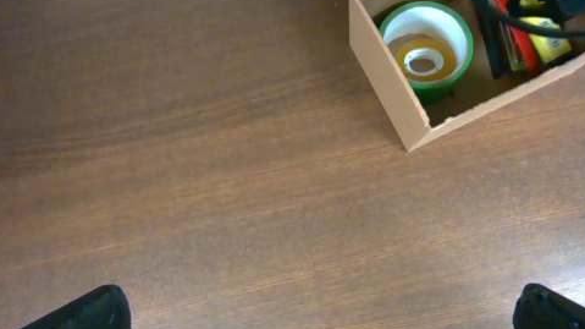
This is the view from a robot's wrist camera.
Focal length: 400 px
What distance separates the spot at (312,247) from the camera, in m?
0.395 metres
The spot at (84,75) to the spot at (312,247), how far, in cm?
32.2 centimetres
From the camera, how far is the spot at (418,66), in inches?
15.7 inches
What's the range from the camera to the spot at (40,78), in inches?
18.7 inches
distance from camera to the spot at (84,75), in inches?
18.4 inches
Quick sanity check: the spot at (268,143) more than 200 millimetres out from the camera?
yes
